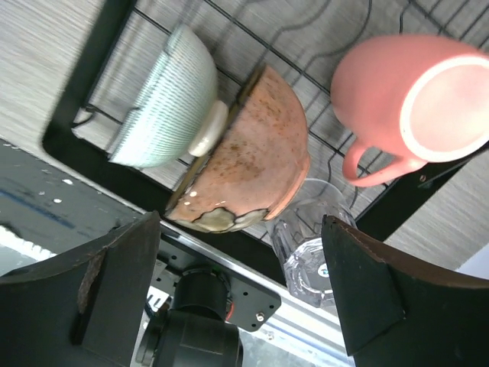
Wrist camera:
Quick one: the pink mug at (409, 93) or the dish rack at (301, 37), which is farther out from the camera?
The dish rack
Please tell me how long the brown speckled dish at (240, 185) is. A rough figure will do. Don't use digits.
Ten centimetres
